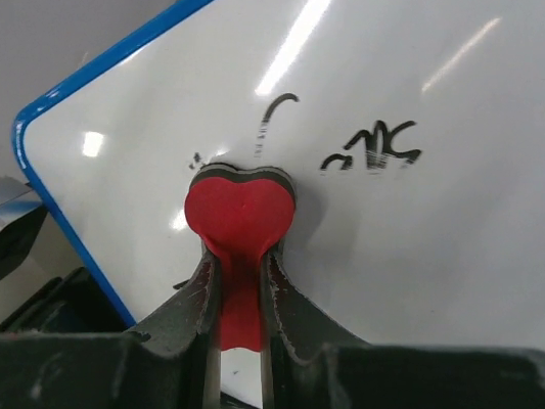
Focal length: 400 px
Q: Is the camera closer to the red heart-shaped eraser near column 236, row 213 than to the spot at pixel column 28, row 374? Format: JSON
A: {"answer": false}
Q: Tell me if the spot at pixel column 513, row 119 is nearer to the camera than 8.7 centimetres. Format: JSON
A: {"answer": false}
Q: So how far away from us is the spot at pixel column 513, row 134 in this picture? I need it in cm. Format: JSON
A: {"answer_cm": 12.1}
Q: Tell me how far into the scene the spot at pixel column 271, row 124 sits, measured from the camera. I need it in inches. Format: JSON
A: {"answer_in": 5.4}
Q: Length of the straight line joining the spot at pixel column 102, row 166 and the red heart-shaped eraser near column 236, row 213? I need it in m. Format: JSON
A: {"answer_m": 0.068}
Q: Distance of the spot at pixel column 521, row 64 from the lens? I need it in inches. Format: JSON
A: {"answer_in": 4.5}
